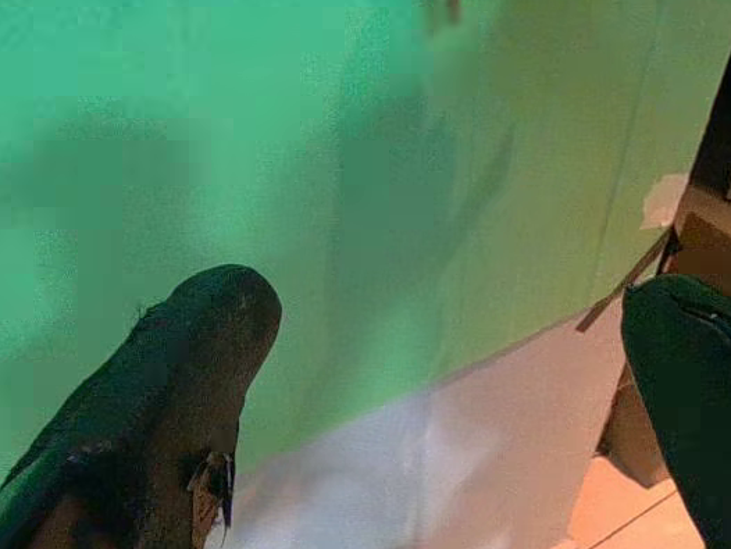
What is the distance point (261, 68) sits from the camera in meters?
0.215

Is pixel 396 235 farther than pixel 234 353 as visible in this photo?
Yes

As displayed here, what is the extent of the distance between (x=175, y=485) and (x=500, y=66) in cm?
24.9

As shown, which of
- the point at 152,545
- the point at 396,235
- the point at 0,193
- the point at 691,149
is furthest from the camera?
the point at 691,149

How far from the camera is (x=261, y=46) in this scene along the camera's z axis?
0.210 metres

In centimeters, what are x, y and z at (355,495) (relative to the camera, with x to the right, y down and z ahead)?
(-0.8, 17.1, 44.7)

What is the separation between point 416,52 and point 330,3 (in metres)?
0.046

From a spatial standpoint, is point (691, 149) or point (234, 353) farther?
point (691, 149)

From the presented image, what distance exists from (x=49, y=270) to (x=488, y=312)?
10.37 inches

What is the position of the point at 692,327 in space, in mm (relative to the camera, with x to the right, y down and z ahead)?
(47, 8, 79)

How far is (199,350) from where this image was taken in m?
0.075

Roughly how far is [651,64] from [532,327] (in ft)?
0.656

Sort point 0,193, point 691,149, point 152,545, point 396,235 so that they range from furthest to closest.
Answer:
point 691,149, point 396,235, point 0,193, point 152,545

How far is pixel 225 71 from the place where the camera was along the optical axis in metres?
0.209

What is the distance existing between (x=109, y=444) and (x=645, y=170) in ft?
1.312

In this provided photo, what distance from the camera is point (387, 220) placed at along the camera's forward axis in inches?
11.45

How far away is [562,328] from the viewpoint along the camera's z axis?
1.481ft

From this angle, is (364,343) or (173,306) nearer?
(173,306)

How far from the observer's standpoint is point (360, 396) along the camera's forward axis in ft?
1.217

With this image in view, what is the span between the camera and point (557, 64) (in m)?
0.282

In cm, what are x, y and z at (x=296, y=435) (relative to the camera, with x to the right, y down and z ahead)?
(-4.3, 10.1, 36.3)

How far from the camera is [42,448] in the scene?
2.39 inches
